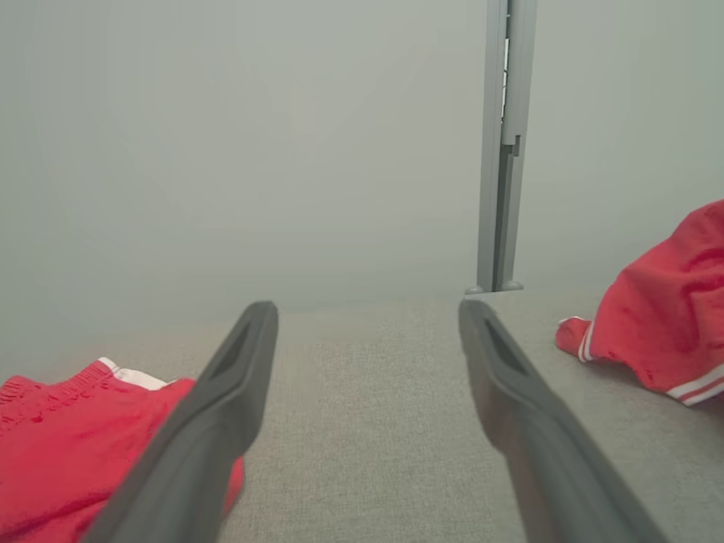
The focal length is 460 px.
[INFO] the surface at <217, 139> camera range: 701 millimetres
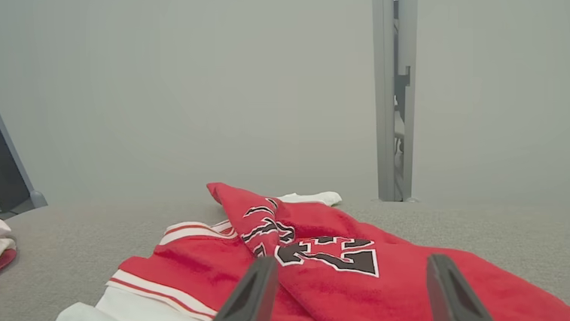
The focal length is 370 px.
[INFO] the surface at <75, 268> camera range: 385 millimetres
